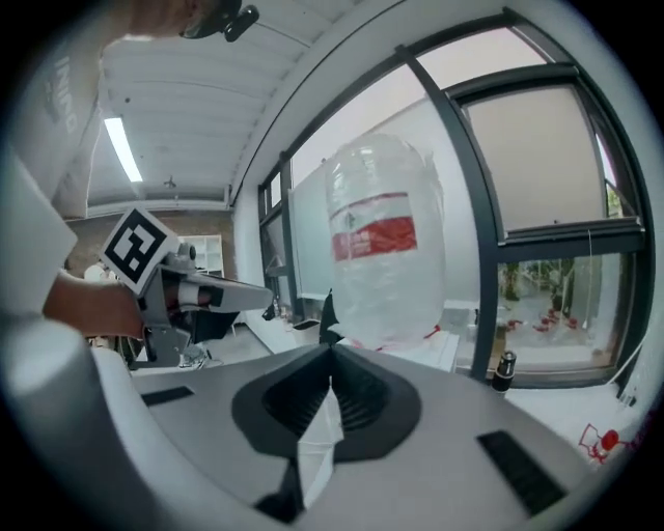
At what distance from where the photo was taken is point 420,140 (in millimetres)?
689

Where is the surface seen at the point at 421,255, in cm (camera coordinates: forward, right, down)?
(24.1, 14.7, -1.7)

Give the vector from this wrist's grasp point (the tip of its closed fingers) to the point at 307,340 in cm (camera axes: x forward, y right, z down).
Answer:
(109.7, -20.8, 56.2)

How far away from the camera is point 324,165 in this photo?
1305 mm

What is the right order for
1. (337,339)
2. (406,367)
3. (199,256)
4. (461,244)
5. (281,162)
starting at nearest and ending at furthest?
(406,367), (461,244), (337,339), (281,162), (199,256)

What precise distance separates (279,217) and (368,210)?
205.2 centimetres

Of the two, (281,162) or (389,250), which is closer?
(389,250)

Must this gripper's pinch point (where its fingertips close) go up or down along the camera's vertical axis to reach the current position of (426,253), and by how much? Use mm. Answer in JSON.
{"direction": "up", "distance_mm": 74}

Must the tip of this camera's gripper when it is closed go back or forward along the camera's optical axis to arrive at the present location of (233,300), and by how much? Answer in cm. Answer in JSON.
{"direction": "forward", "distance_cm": 4.3}

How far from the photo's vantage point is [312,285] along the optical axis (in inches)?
61.85

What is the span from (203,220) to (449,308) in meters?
3.993

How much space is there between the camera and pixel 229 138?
151.6cm

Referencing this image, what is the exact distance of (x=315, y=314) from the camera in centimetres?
163.1

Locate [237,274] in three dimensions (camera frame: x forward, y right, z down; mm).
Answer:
(2988, -2037, 177)

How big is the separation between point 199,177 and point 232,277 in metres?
2.029

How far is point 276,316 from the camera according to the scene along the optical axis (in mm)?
2181

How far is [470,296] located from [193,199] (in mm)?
3972

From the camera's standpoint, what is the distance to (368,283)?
0.265m

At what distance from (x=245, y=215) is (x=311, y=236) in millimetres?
1539

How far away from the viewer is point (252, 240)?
2335 mm

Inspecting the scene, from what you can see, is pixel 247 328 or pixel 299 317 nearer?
pixel 299 317

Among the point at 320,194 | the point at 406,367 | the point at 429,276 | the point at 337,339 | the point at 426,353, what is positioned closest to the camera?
the point at 406,367

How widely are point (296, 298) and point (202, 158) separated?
8.226 ft

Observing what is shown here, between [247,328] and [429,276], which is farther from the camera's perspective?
[247,328]

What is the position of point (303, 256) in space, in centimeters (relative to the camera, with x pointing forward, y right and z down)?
(165.5, -32.6, -9.9)

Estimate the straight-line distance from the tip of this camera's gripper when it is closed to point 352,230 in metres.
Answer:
0.212

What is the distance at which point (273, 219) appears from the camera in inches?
84.62
